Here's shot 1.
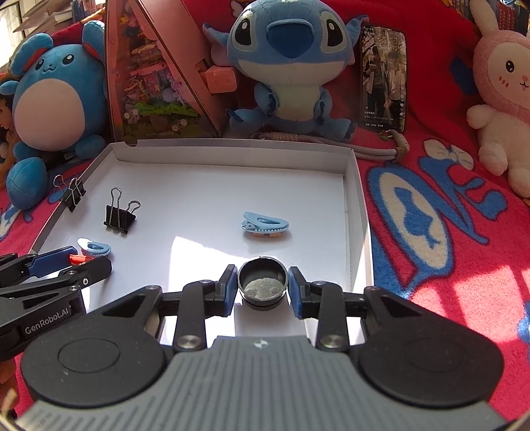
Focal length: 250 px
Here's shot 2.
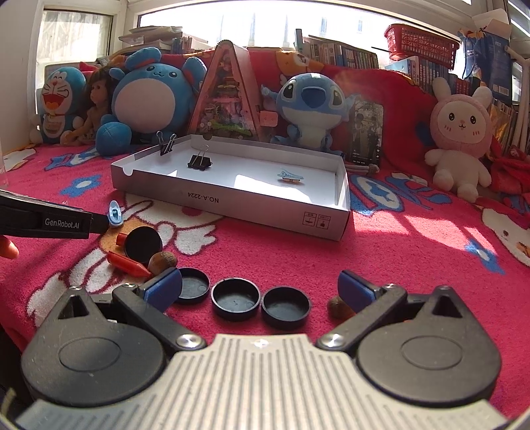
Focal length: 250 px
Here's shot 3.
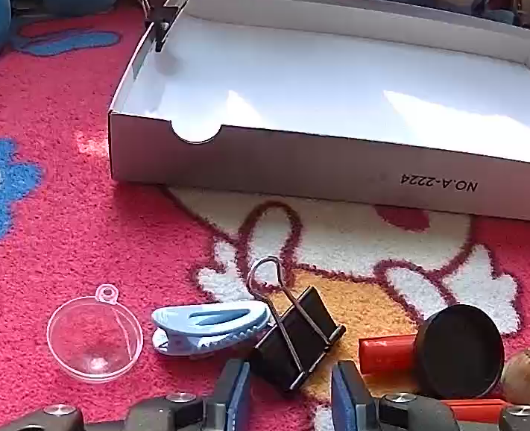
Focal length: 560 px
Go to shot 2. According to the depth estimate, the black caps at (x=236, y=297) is 0.162 metres from the camera.
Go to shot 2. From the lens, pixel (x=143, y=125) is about 0.483 metres away.
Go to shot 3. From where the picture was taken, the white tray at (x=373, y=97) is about 0.336 metres away.
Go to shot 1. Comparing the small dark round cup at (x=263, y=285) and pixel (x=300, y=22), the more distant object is pixel (x=300, y=22).
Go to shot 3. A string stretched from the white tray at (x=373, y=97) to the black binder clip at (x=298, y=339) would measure 0.205 metres.
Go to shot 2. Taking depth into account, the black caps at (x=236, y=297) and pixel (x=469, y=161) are 0.549 metres apart.
